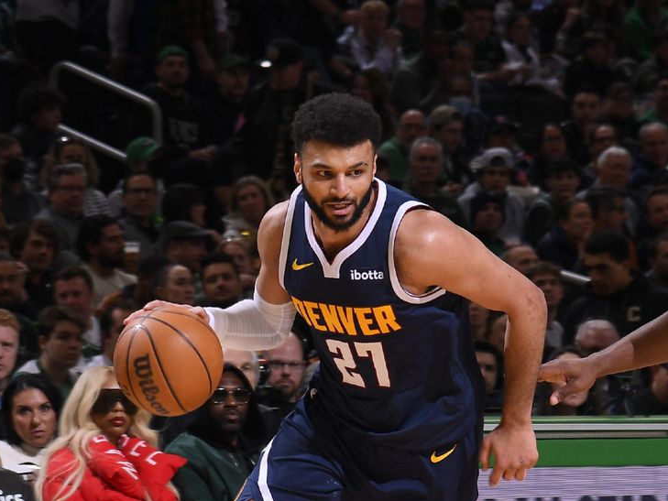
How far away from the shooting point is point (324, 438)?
7876 millimetres

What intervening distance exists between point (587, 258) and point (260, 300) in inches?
286

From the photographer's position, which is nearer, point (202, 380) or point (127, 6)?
point (202, 380)

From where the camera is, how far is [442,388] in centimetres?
762

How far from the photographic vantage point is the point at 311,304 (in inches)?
296

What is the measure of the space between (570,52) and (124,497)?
17464 millimetres

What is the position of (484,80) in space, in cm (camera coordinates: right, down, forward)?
(144, -163, 2411)

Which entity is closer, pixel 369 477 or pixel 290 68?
pixel 369 477

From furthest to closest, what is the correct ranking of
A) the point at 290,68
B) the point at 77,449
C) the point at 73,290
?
the point at 290,68
the point at 73,290
the point at 77,449

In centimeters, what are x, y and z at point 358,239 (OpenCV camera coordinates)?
(7, -3, 730)

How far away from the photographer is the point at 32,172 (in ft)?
59.6

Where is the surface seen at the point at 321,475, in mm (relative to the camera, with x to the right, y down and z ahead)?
(-39, 693, 7728)

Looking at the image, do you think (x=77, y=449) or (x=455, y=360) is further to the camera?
(x=77, y=449)

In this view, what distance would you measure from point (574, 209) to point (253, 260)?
9.98ft

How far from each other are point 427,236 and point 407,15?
54.8 ft

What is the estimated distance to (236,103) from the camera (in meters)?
21.0

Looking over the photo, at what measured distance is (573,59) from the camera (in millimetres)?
26187

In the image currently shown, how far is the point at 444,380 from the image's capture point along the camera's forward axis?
761 centimetres

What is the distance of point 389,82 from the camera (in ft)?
73.5

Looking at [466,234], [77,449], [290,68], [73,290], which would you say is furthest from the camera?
[290,68]

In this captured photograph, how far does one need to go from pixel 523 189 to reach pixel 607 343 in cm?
655

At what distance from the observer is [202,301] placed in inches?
557

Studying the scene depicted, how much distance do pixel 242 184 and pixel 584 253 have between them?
2.37 meters
